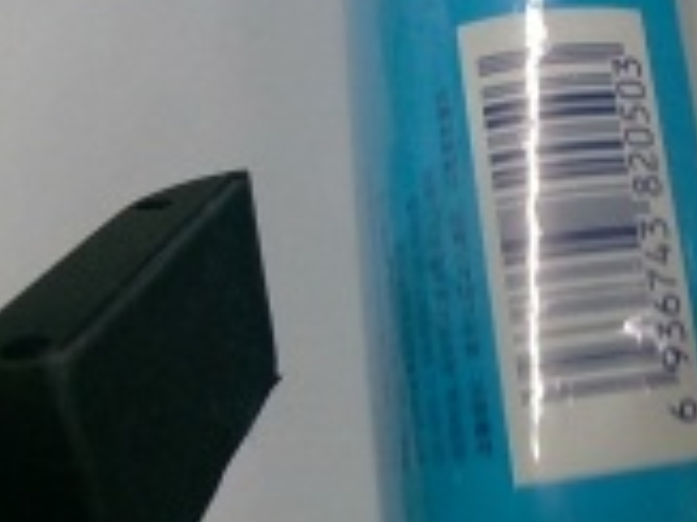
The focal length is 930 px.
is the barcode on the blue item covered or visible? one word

visible

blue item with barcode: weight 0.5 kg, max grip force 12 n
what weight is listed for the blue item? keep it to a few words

0.5 kg

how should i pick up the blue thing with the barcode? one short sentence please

grip it gently around its curved sides so it doesn't get squashed or roll away.

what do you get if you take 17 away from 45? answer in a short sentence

45 minus 17 is 28.

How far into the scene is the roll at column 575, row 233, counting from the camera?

0.115 m

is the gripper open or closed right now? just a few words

can't tell, only one finger shows

